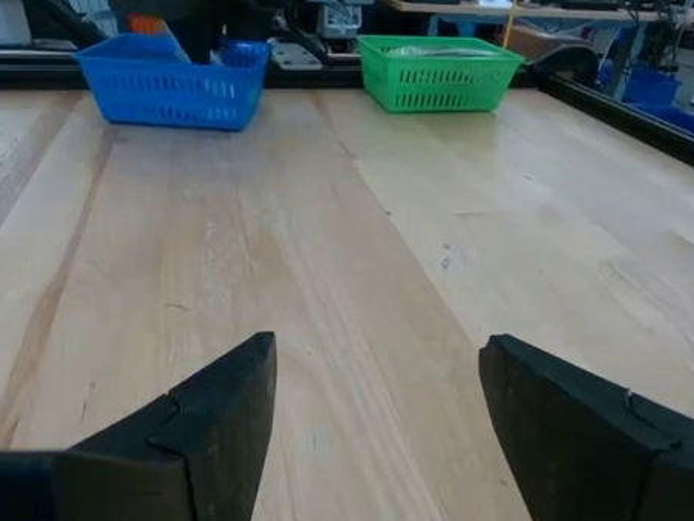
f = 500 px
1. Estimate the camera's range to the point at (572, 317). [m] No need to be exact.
Approximately 0.25 meters.
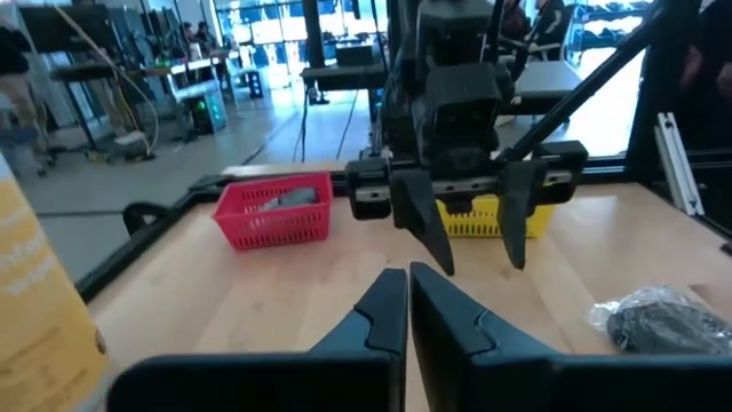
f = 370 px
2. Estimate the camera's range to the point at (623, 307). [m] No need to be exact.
Approximately 0.32 meters.
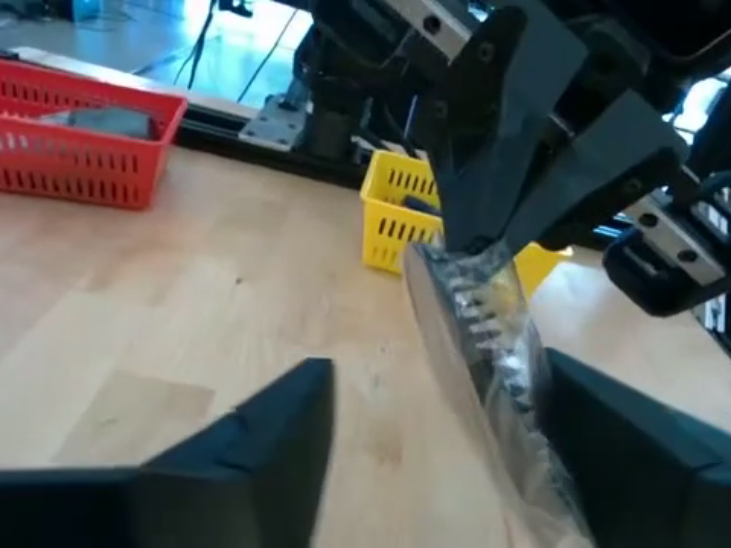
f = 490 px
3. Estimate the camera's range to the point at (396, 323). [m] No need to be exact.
Approximately 0.32 meters.
